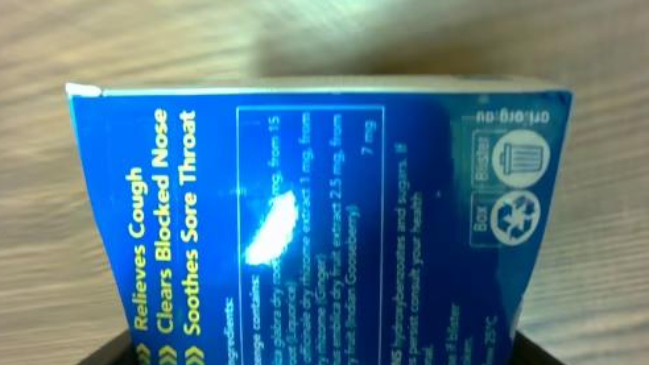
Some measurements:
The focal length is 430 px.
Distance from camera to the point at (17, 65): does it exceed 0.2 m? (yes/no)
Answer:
No.
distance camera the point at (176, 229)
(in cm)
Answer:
6.9 cm.
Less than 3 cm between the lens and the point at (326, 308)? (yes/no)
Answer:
No.
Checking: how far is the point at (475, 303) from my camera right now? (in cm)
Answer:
6.8 cm.
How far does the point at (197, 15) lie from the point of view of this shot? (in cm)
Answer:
13.9 cm.
